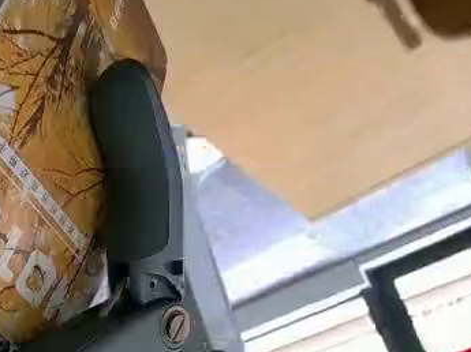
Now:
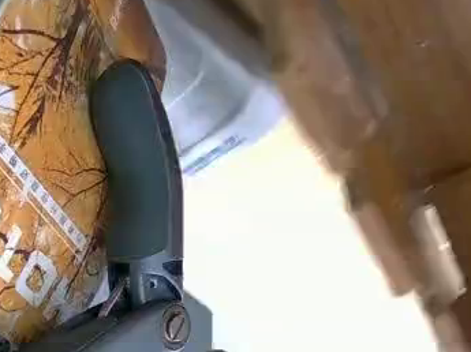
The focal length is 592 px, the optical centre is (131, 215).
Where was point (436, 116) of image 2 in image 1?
out of view
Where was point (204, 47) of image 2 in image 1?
out of view
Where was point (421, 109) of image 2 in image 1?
out of view
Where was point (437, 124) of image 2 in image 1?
out of view
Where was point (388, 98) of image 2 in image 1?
out of view
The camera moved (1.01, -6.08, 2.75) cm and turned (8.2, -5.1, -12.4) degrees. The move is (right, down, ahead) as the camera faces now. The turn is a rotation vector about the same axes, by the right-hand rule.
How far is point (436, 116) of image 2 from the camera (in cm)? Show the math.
In image 1: out of view, so can't triangulate
Depth ≈ 12.9 cm
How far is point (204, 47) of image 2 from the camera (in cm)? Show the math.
In image 1: out of view, so can't triangulate
Depth ≈ 15.6 cm
